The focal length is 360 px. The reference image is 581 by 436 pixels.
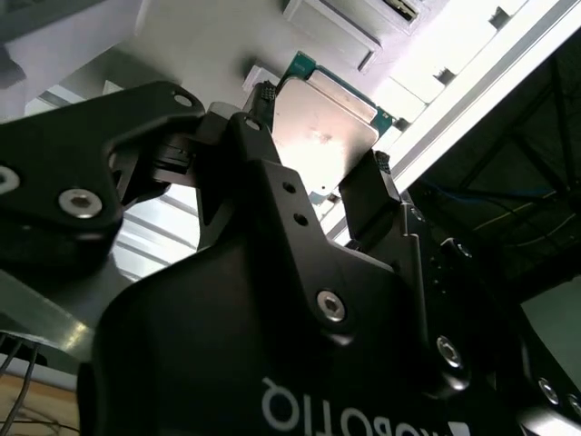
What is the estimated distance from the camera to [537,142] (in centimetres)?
112.8

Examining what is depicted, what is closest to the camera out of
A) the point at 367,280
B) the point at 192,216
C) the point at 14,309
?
the point at 14,309

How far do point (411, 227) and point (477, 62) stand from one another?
164 mm

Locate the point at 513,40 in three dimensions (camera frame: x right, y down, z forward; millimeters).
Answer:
(135, -106, 213)

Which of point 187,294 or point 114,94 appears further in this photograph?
point 114,94

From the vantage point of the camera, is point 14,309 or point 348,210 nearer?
point 14,309

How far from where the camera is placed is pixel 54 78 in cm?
13.7

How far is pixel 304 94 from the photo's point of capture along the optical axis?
14.1 centimetres

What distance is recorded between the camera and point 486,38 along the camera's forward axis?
21.5cm

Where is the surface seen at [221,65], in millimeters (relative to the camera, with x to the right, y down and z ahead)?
(-42, -94, 223)

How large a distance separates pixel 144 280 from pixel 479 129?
4.134ft

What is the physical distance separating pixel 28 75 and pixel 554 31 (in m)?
0.264

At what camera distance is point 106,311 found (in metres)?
0.061

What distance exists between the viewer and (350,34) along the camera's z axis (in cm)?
20.3

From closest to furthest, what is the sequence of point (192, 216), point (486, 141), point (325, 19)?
point (325, 19), point (192, 216), point (486, 141)

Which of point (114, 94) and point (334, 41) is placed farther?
point (334, 41)

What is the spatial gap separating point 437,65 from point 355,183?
0.124m

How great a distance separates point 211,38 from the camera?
0.699ft

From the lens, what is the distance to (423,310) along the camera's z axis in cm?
8.5

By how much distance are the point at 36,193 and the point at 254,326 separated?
0.146ft

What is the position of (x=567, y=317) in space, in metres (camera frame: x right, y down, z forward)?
(0.902, 0.325, 1.148)

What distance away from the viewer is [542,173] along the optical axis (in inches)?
44.00

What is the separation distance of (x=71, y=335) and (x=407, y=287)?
0.253 feet
